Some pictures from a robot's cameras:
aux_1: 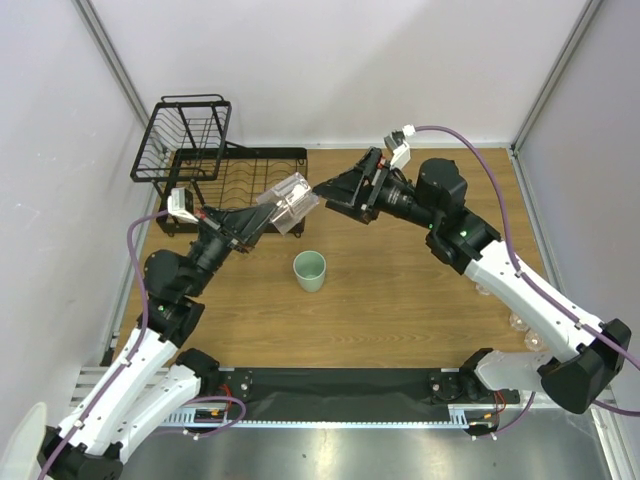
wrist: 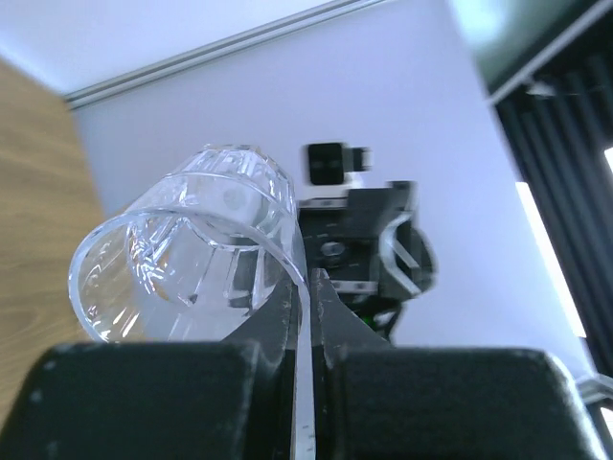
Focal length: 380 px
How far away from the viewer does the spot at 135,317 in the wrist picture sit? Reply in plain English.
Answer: The depth of the spot at 135,317 in the wrist picture is 151 mm.
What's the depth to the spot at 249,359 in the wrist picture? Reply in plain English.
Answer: The camera depth at the spot at 249,359 in the wrist picture is 36 mm.
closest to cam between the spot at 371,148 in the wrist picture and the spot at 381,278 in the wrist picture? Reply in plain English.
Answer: Of the spot at 371,148 in the wrist picture and the spot at 381,278 in the wrist picture, the camera is closer to the spot at 381,278 in the wrist picture.
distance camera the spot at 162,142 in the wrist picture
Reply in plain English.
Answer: In camera coordinates, the spot at 162,142 in the wrist picture has a depth of 896 mm.
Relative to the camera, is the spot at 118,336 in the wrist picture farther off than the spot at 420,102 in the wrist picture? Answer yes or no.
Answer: no
